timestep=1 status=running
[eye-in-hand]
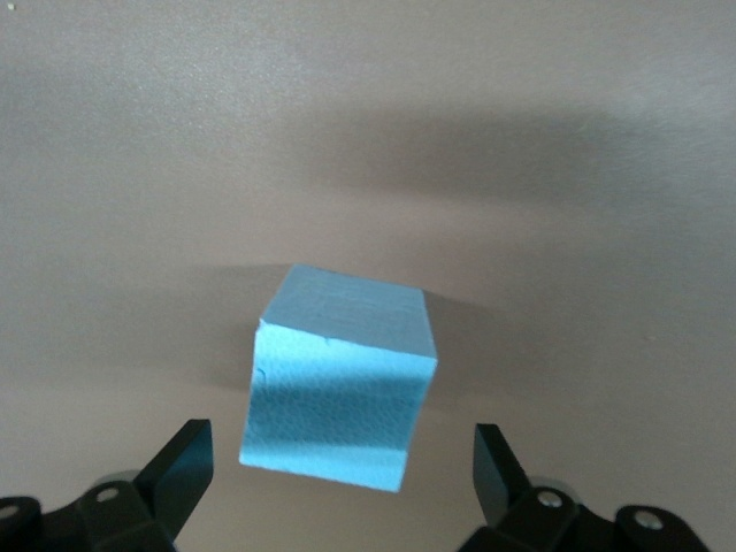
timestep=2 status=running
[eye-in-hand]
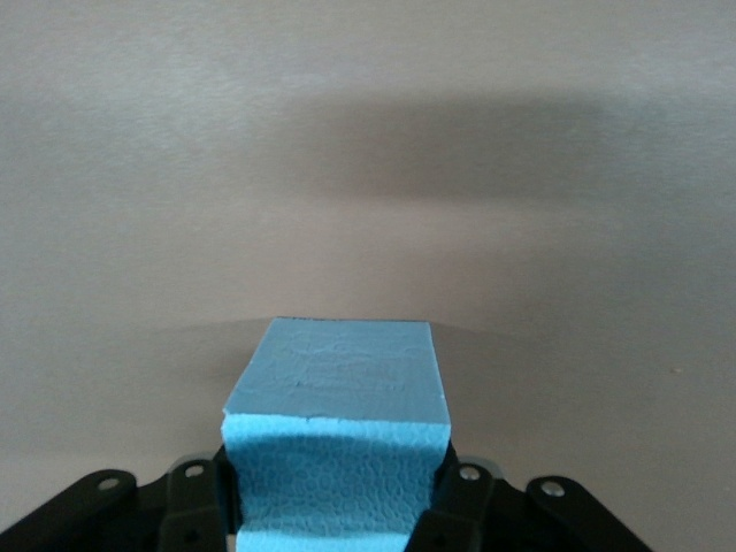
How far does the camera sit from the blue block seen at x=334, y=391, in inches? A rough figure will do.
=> 5 inches.
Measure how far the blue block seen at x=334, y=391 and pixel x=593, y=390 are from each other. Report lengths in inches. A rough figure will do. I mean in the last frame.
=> 4 inches.
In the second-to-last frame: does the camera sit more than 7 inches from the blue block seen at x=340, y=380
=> No.
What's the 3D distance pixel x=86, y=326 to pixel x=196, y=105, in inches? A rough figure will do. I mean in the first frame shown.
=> 5 inches.
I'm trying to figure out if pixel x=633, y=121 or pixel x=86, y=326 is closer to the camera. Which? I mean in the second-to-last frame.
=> Pixel x=633, y=121.
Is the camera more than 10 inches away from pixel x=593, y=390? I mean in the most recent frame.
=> No.
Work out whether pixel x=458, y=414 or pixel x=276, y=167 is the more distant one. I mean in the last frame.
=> Pixel x=458, y=414.
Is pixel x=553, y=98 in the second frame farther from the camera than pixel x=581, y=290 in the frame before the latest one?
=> No.
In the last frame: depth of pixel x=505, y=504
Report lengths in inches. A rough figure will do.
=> 4 inches.
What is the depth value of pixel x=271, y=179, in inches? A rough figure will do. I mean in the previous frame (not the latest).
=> 7 inches.
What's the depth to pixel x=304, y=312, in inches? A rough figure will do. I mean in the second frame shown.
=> 7 inches.
